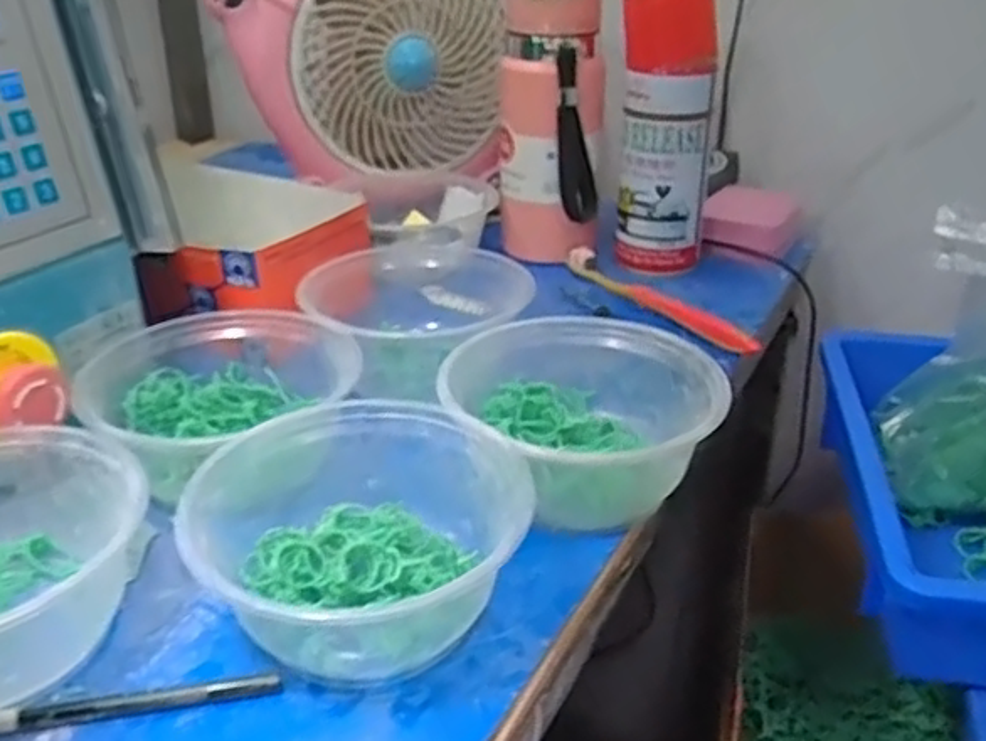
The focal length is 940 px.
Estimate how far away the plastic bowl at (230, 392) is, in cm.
47.2
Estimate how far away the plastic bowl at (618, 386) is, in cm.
47.3
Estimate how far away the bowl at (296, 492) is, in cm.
38.8
